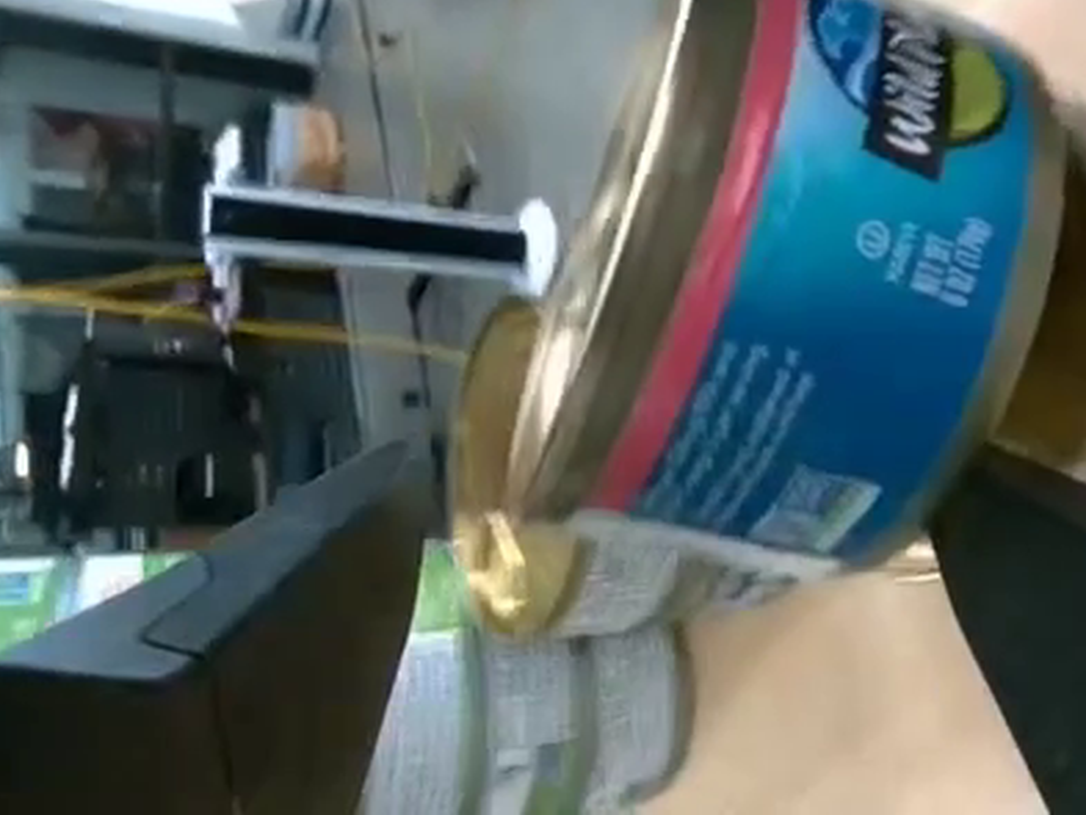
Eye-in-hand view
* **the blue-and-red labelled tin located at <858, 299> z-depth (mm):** 80
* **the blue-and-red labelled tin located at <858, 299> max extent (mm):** 61
